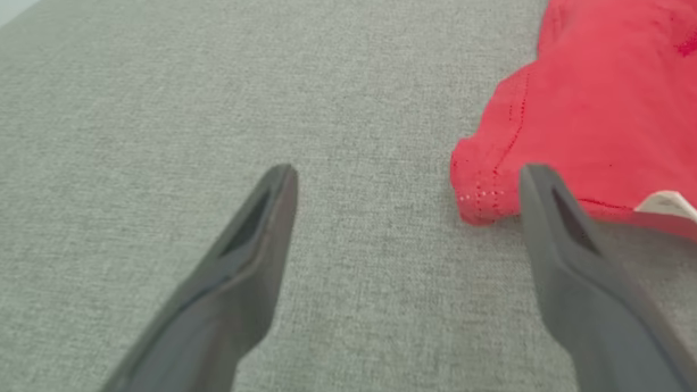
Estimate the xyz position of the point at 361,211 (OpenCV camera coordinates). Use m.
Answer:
(0.005, 0.006, 0.205)

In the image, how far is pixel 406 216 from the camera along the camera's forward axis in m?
0.20

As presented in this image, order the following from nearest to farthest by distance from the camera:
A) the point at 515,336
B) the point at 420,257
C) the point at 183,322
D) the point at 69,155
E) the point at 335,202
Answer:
1. the point at 183,322
2. the point at 515,336
3. the point at 420,257
4. the point at 335,202
5. the point at 69,155

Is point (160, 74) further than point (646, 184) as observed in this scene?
Yes

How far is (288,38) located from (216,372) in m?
0.25

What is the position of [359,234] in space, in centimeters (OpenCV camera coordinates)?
(0.5, 1.4, 19.8)

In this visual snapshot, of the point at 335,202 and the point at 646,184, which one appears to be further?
the point at 335,202

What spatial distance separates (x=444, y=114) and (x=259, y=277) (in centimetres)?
16.6

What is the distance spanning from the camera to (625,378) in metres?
0.07

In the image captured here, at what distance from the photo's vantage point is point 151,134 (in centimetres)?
25.1

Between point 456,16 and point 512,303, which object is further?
point 456,16

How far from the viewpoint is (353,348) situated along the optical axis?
0.17m

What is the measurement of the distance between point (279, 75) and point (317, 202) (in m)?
0.09

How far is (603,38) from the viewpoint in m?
0.22

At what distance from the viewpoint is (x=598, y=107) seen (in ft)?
0.63

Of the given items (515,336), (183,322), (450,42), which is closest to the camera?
(183,322)

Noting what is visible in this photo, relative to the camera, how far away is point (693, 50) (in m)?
0.24

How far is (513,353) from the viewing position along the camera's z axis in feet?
0.53

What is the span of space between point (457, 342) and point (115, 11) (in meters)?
0.30

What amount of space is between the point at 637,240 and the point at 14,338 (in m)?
0.21

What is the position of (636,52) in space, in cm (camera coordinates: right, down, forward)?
(11.9, -6.0, 21.5)

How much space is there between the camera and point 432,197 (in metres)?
0.20

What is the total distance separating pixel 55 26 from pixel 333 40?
181mm
